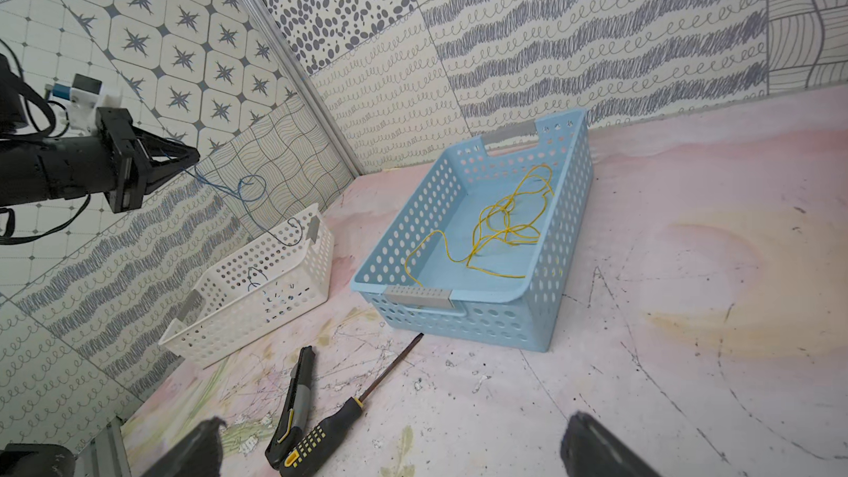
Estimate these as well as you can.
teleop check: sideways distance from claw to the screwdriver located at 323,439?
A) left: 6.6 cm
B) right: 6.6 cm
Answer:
A) left: 6.6 cm
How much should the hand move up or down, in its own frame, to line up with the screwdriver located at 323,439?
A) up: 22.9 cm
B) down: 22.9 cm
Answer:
B) down: 22.9 cm
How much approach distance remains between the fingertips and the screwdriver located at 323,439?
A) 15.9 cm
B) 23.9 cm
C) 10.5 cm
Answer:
A) 15.9 cm
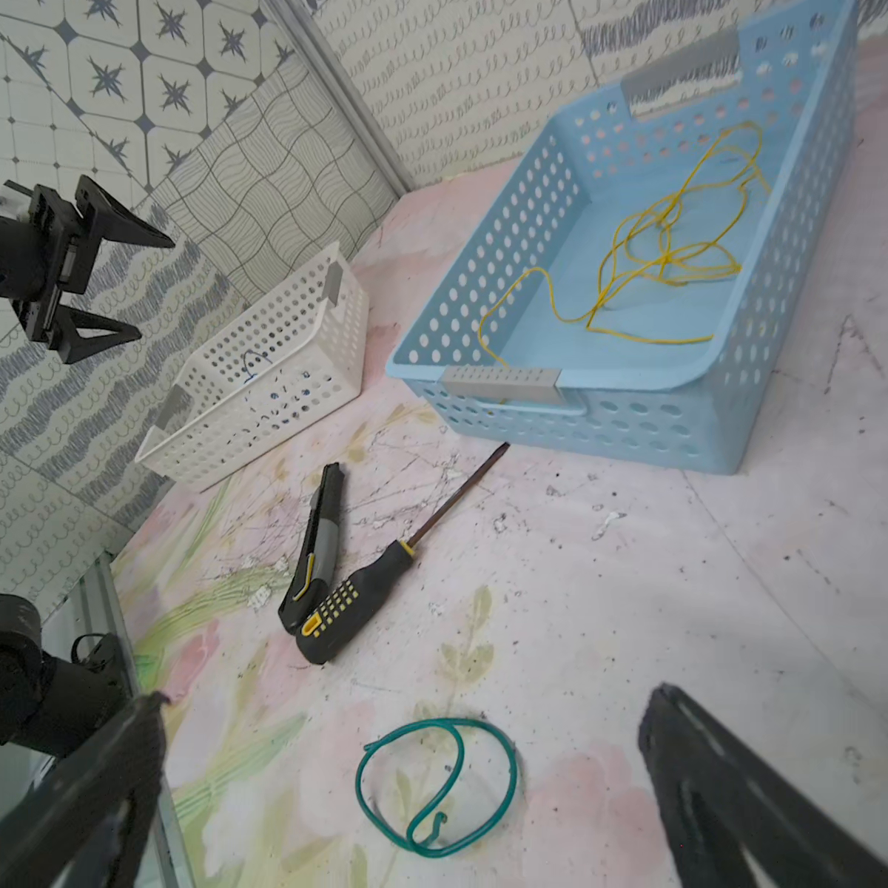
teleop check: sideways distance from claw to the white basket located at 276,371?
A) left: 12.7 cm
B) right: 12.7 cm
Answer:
A) left: 12.7 cm
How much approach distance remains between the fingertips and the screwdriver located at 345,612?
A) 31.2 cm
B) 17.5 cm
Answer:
B) 17.5 cm
